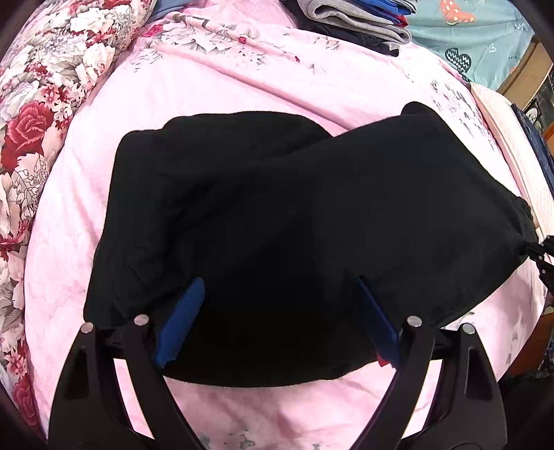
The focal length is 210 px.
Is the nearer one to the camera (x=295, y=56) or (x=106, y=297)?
(x=106, y=297)

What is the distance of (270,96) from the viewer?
203 mm

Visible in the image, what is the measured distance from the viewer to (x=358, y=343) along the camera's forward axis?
102 millimetres

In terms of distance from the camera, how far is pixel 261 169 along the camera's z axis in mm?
119

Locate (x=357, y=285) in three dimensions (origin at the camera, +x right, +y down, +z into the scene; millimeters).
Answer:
(42, 34, 102)

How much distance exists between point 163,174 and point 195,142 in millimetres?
29

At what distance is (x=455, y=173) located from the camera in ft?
0.405

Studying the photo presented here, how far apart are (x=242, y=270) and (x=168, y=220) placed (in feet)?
0.167

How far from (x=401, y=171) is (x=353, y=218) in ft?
0.171

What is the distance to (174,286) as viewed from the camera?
3.99 inches

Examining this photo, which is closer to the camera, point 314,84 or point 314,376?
point 314,376

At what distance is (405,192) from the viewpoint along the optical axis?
0.390 ft

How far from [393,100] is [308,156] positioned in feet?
0.806

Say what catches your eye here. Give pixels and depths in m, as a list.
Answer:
- black fleece pants (277, 215): 0.114 m
- pink floral bedsheet (215, 80): 0.199 m

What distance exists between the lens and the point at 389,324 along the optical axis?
0.221ft

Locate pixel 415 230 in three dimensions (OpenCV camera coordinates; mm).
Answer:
(87, 6, 114)

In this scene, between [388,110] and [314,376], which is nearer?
[314,376]

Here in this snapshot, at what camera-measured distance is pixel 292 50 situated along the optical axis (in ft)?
0.801
